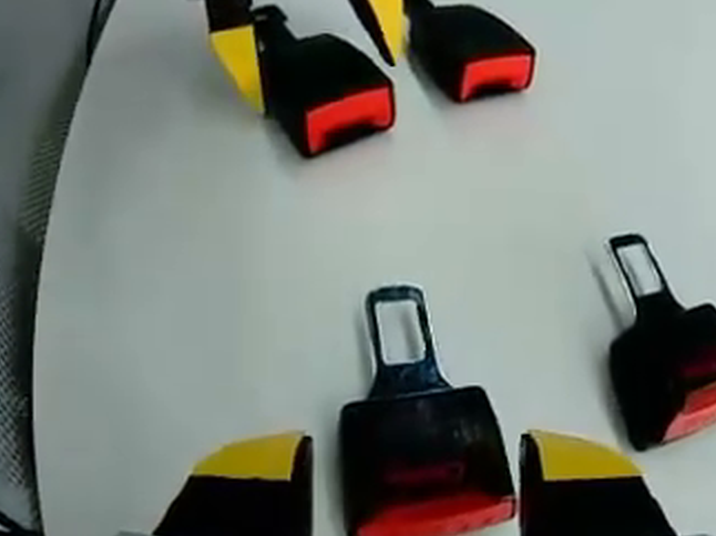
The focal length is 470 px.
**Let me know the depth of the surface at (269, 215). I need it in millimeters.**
210

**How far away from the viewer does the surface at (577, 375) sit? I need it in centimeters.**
16.7

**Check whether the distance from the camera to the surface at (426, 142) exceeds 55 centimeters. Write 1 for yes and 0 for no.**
0

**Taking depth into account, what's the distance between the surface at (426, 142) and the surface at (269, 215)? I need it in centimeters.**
8.9

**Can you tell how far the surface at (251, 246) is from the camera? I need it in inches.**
7.9

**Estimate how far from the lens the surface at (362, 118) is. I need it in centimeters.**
21.9

